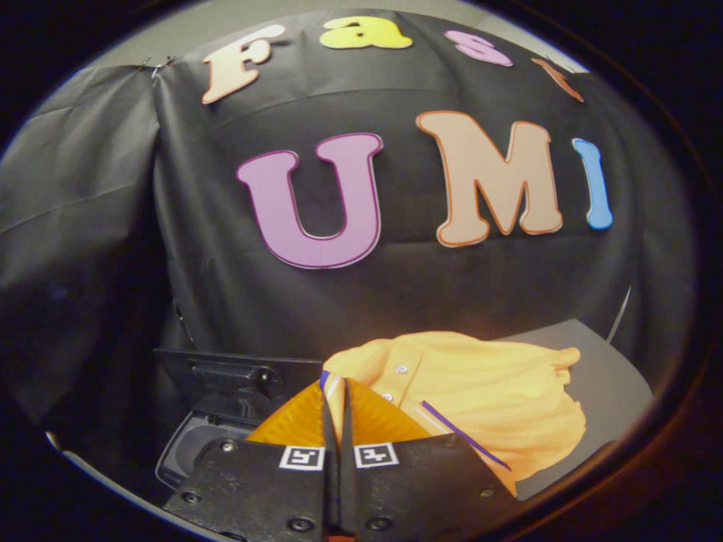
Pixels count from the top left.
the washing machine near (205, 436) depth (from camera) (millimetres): 336
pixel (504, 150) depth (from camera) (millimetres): 375
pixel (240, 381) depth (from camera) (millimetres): 315
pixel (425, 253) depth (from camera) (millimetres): 481
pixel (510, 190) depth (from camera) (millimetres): 403
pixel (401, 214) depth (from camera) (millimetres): 455
